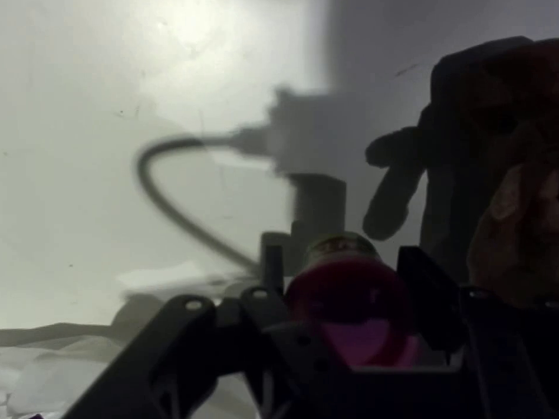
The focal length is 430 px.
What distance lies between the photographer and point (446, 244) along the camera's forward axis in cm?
23.0

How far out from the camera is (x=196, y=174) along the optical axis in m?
0.220

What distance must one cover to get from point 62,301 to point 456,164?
225 millimetres

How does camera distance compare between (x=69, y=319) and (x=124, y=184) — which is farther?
(x=69, y=319)

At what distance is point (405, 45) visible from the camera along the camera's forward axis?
202 mm

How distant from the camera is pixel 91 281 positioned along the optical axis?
23.8cm

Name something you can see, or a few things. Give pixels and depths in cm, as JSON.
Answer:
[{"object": "purple-lidded tub", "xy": [356, 298], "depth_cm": 15.1}]

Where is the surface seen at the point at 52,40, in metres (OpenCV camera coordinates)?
(-0.107, -0.080, 0.201)

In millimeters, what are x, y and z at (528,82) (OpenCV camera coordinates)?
(99, -51, 177)

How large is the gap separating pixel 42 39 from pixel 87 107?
3.6cm

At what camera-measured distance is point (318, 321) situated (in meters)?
0.151

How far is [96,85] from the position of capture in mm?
207

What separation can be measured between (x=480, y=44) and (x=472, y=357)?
0.527ft

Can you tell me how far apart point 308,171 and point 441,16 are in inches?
3.63

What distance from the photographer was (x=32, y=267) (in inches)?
9.25

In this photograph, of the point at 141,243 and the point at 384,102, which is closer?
the point at 384,102

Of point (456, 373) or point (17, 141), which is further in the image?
point (17, 141)

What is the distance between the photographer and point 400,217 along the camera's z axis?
0.227m
